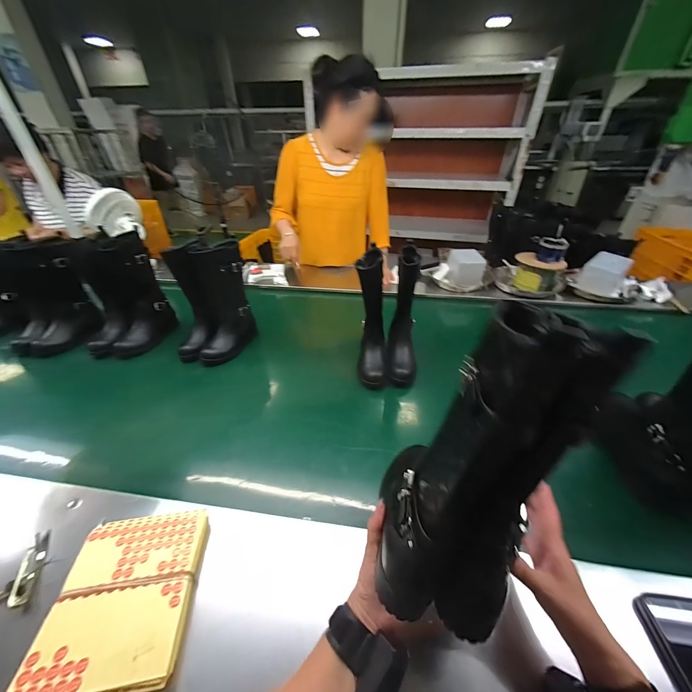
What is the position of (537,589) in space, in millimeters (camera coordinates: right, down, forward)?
(202, 257, 308)

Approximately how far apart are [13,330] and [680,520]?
73.24 inches

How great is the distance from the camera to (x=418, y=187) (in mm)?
2238

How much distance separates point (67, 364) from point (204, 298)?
49.2 cm

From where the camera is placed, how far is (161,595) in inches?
14.55

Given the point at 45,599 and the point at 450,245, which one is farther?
the point at 450,245

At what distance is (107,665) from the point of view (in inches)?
12.65

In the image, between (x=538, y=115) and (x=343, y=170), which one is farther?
(x=538, y=115)

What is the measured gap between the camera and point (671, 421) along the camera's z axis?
0.628m

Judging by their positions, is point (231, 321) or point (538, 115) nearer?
point (231, 321)

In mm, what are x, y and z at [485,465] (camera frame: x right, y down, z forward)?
(95, 81, 198)

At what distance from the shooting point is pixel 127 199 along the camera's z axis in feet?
4.078

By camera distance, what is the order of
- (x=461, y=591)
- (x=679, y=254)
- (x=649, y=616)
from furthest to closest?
(x=679, y=254) → (x=649, y=616) → (x=461, y=591)

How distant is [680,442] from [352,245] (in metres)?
1.162

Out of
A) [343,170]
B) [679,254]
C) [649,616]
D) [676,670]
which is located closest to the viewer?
[676,670]

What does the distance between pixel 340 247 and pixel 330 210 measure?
16.1cm

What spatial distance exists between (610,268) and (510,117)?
5.699 ft

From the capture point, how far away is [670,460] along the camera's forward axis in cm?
47.4

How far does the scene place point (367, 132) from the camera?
106.1 centimetres

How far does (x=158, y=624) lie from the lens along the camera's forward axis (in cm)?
34.5

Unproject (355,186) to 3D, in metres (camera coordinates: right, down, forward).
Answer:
(0.038, -0.638, 1.167)

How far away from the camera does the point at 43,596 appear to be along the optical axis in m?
0.395

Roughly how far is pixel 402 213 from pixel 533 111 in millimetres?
998
